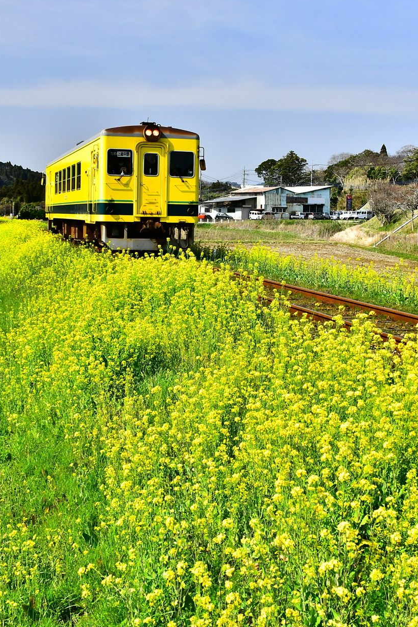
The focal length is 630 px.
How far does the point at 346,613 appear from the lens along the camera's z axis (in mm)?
2640

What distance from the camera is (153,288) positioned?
9153 mm

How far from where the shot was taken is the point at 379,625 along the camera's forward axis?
254cm

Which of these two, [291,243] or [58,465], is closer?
[58,465]

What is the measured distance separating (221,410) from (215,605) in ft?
5.53

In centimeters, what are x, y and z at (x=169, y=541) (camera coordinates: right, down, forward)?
(-20, 113, 317)

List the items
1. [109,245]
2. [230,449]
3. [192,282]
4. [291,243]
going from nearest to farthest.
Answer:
[230,449]
[192,282]
[109,245]
[291,243]

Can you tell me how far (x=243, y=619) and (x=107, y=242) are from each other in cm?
1217

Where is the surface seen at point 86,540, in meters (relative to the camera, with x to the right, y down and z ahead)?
(-0.74, 1.37, 3.87)

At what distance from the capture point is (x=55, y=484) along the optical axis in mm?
4527

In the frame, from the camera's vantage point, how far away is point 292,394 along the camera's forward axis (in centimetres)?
426

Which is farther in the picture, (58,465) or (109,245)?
(109,245)

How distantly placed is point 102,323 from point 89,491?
3217 mm

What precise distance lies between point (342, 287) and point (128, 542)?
9374mm

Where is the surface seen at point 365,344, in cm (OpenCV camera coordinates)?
(146, 29, 592)

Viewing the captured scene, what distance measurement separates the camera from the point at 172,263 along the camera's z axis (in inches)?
451

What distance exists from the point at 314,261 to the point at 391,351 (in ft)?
26.2

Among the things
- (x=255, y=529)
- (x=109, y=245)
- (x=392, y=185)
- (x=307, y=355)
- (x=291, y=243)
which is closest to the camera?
(x=255, y=529)

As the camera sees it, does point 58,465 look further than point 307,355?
No

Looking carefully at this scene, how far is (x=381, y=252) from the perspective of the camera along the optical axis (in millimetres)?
25396

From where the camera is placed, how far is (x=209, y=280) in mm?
9116

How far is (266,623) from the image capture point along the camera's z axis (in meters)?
2.49

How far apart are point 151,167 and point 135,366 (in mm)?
8898
